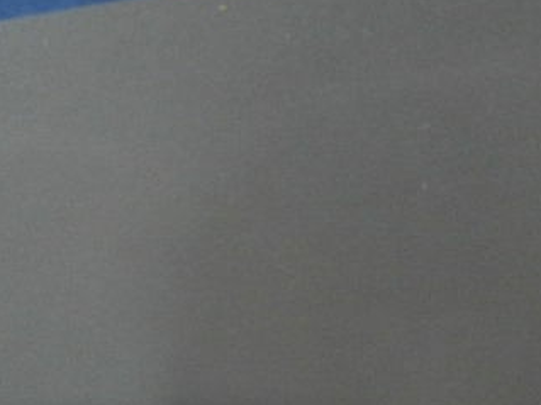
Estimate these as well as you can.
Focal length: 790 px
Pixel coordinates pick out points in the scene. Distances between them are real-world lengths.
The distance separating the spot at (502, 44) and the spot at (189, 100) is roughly 0.064 m.
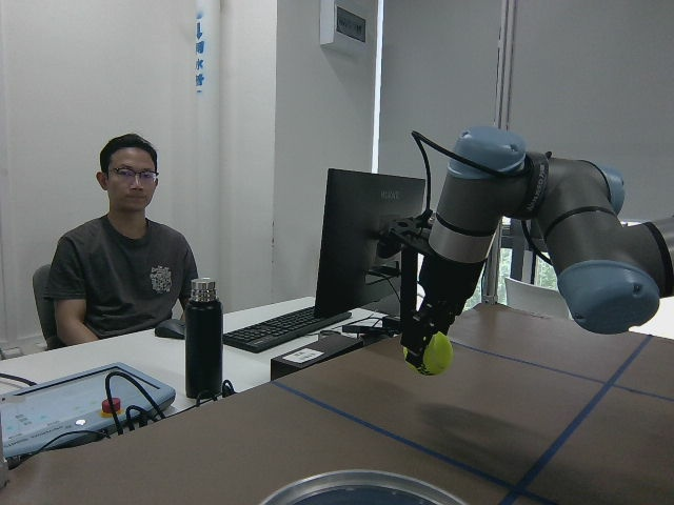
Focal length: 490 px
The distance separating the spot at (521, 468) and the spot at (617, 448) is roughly 0.149 m.
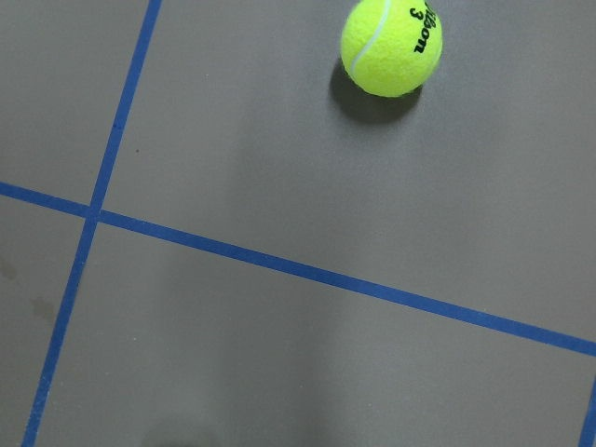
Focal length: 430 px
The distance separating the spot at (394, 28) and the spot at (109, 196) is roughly 0.245 m.
